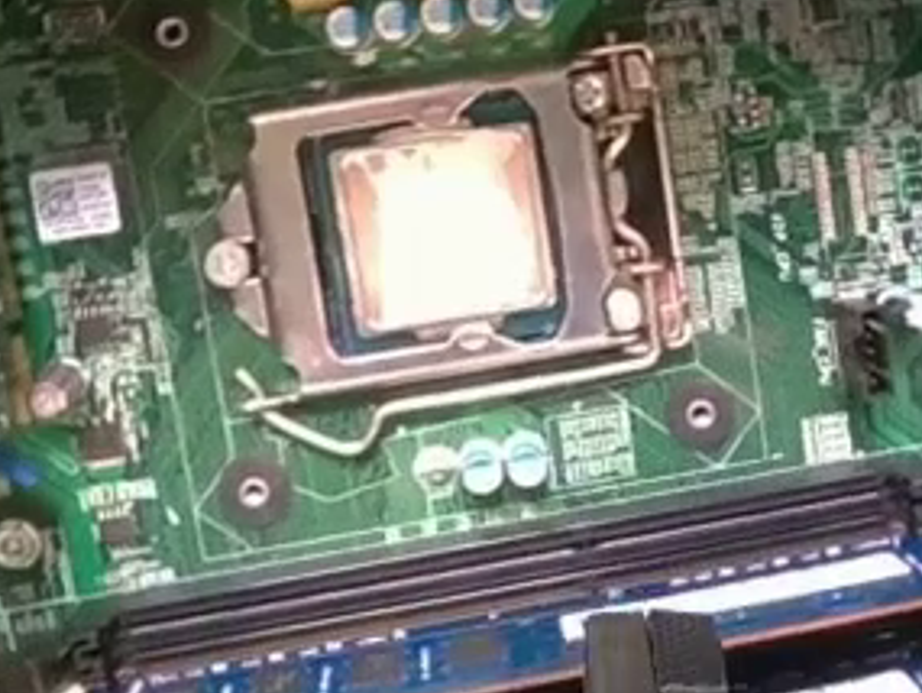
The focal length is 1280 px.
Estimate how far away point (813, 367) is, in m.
0.219
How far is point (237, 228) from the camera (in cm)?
20.5
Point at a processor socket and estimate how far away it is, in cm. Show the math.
Location: (464, 234)
Edge pixels: (215, 286), (672, 200)
Size in the image = sqrt((672 - 215)^2 + (286 - 200)^2) = 465 px
Real size ≈ 7.6 cm
Depth = focal length * real size / size in the image = 1280 * 7.6 / 465 = 20.9 cm
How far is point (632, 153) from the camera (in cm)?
21.1
